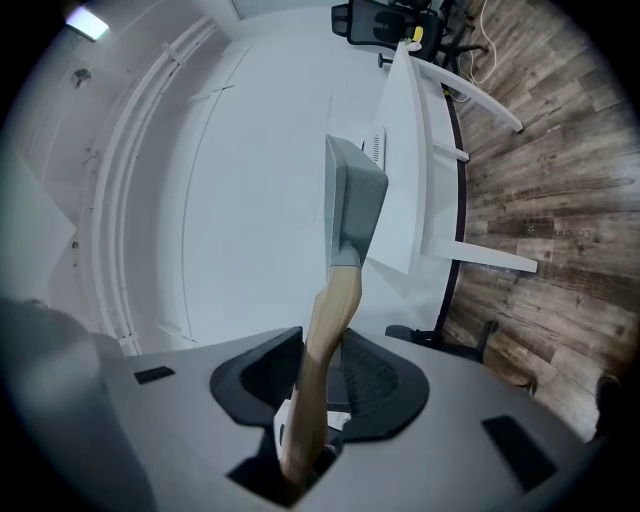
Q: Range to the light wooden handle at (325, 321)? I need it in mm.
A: 100 mm.
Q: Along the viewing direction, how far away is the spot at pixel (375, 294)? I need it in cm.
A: 98.4 cm.
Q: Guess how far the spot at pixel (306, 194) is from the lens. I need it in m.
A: 0.931 m.
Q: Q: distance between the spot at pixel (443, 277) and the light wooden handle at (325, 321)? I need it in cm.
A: 125.6 cm.
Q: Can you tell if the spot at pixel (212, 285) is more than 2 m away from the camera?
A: Nope.
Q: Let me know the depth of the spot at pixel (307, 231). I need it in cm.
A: 95.2 cm.
